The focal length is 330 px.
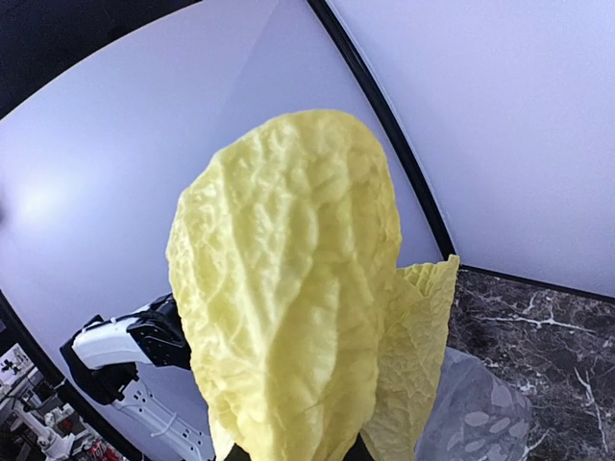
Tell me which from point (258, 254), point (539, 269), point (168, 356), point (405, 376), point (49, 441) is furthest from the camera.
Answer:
point (49, 441)

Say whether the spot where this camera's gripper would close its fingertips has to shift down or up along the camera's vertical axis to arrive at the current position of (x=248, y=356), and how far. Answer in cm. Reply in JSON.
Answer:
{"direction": "up", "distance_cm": 3.0}

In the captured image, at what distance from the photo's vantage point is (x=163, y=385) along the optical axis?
2.124 ft

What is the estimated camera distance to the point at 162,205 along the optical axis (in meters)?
0.646

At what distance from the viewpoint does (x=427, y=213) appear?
33.99 inches

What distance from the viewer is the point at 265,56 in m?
0.689

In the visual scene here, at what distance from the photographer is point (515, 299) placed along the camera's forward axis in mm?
617

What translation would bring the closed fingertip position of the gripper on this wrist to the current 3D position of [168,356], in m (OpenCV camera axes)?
(-0.138, 0.081, 0.220)

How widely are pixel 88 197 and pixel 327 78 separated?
2.007 ft

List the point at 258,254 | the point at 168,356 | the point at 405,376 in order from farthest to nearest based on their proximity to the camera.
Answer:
the point at 168,356 → the point at 405,376 → the point at 258,254

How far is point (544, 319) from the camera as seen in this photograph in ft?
1.693

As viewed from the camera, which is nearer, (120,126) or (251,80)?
(120,126)

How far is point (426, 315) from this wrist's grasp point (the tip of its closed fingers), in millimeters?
47

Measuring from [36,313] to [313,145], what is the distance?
789 millimetres

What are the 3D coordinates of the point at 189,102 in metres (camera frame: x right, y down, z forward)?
(-0.233, -0.276, 0.643)

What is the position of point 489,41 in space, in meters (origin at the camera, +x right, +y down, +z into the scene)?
(0.331, -0.329, 0.439)

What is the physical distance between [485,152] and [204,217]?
27.39 inches

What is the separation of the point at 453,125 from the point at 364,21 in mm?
319

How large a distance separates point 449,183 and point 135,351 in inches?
29.66

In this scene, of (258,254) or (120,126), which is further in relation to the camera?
(120,126)

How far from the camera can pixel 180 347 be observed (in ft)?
0.983

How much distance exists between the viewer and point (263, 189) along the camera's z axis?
0.059 meters

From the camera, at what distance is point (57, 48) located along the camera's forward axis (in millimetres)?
800

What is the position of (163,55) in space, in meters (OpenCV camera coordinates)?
(-0.296, -0.386, 0.610)

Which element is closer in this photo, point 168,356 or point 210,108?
point 168,356

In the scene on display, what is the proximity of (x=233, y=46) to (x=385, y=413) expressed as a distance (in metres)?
0.769

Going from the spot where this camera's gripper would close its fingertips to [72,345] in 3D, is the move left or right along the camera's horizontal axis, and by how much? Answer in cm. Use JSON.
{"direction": "left", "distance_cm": 33.7}
